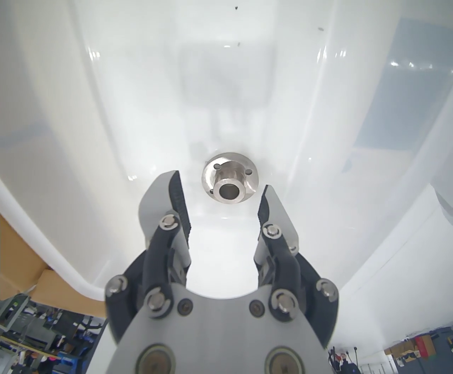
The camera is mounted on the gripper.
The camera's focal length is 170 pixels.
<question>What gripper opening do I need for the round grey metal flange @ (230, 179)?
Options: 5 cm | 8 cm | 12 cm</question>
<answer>5 cm</answer>
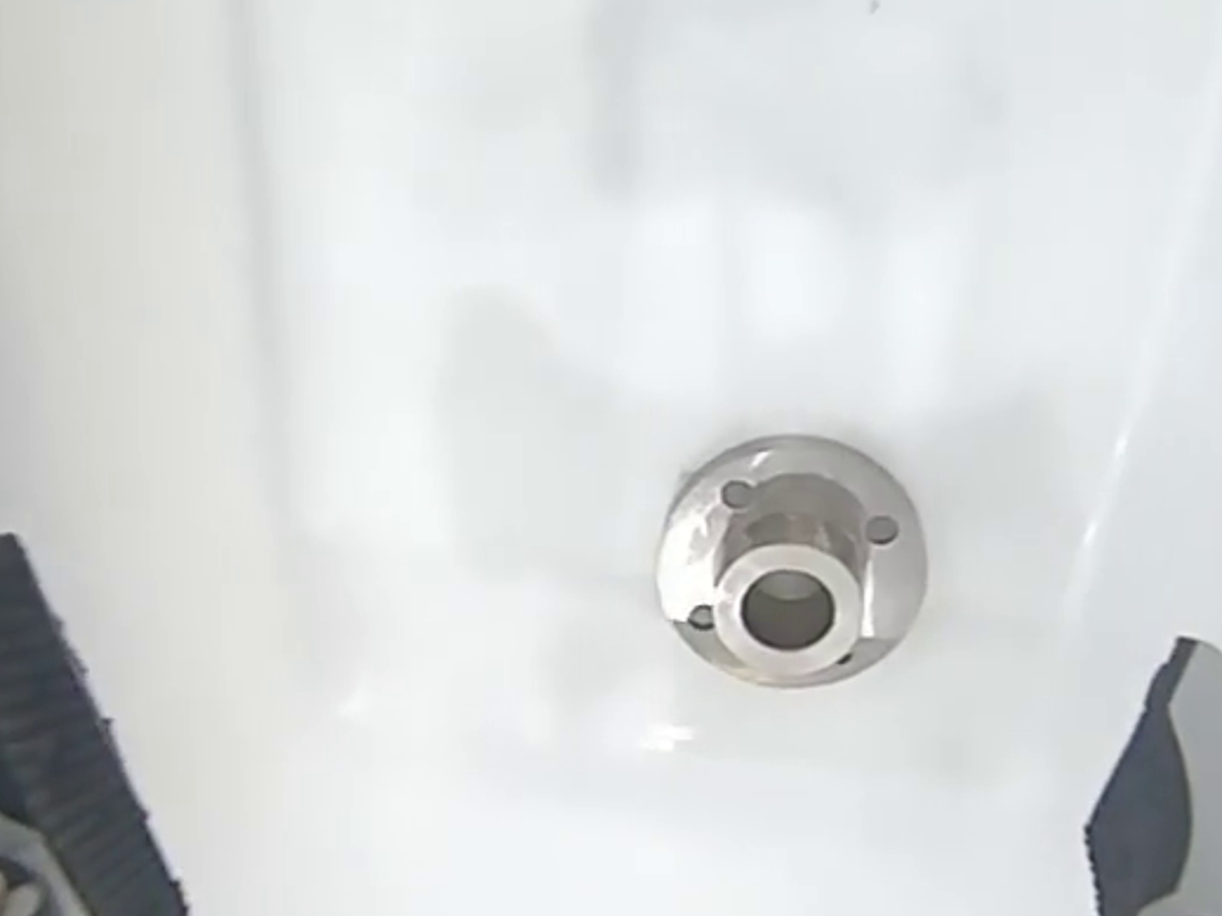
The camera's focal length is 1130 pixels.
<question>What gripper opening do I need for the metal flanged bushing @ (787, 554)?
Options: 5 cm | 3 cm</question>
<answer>5 cm</answer>
